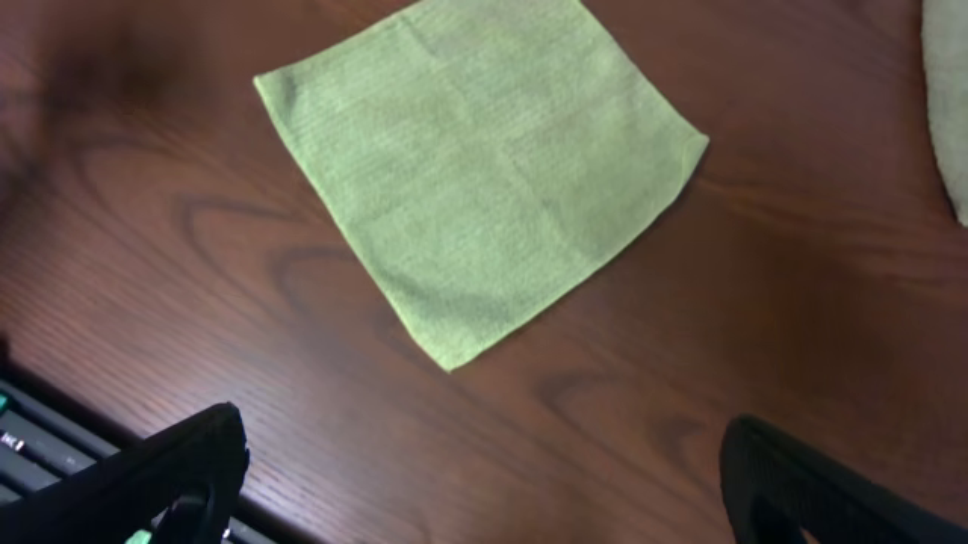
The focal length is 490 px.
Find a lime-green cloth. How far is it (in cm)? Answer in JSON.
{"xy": [492, 145], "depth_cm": 42.2}
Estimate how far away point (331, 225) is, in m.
0.403
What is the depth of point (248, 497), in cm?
35.0
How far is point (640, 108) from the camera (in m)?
0.437
